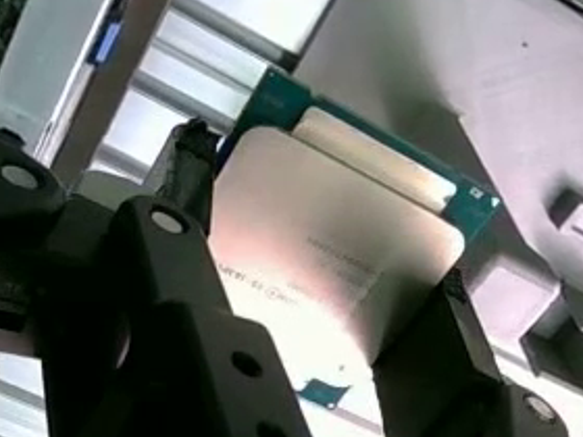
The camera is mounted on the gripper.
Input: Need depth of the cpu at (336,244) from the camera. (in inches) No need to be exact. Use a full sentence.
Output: The cpu at (336,244) has a depth from the camera of 6in.
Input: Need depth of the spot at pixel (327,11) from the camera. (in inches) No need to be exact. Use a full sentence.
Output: The spot at pixel (327,11) has a depth from the camera of 14in.
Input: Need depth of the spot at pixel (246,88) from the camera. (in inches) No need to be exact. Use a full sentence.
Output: The spot at pixel (246,88) has a depth from the camera of 15in.
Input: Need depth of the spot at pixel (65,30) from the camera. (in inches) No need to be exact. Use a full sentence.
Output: The spot at pixel (65,30) has a depth from the camera of 8in.
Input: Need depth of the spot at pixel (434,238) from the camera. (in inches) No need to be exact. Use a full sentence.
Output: The spot at pixel (434,238) has a depth from the camera of 6in.
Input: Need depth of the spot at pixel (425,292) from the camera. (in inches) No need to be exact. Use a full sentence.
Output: The spot at pixel (425,292) has a depth from the camera of 6in.
